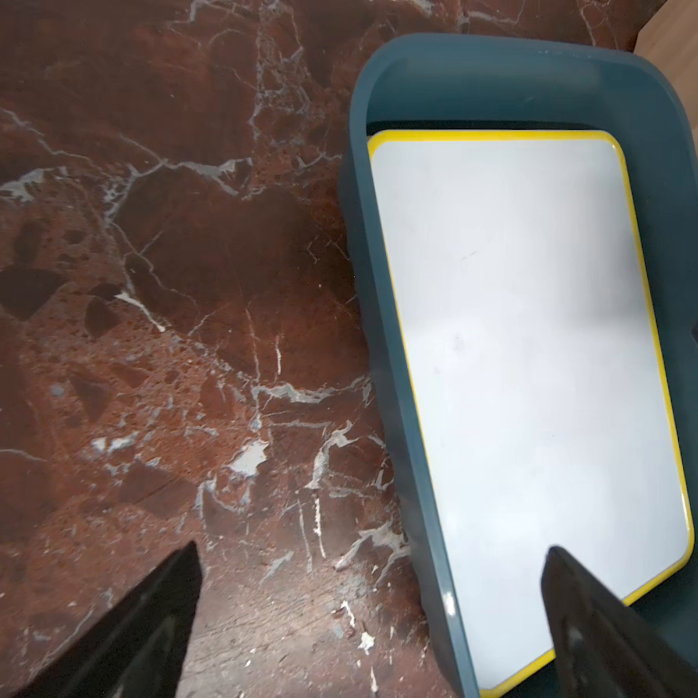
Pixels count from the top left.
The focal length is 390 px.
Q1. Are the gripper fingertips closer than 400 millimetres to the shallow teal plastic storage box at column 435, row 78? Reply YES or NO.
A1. YES

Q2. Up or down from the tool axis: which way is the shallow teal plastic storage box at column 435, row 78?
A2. up

